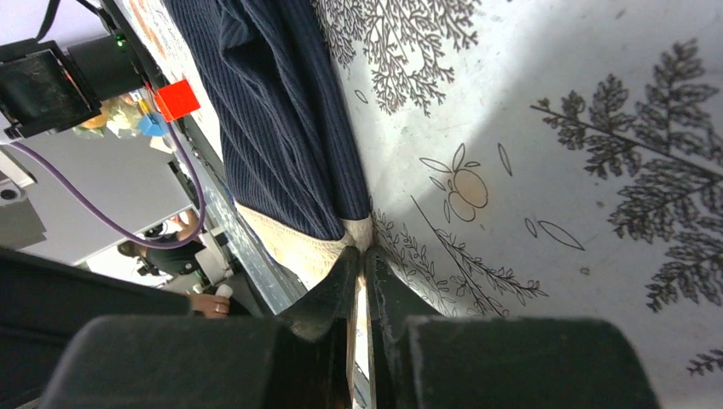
Is it the surface at (403, 185) or the surface at (275, 263) that's closer to the camera? Answer: surface at (403, 185)
Find the distance between the surface at (673, 182) and the camera. [m] Round it. Digits only. Answer: 0.05
Range to the surface at (159, 188) (m)? Round it. Digits only. Answer: 2.11
Range to the surface at (128, 52) (m)? Round it. Digits only. Answer: 0.41
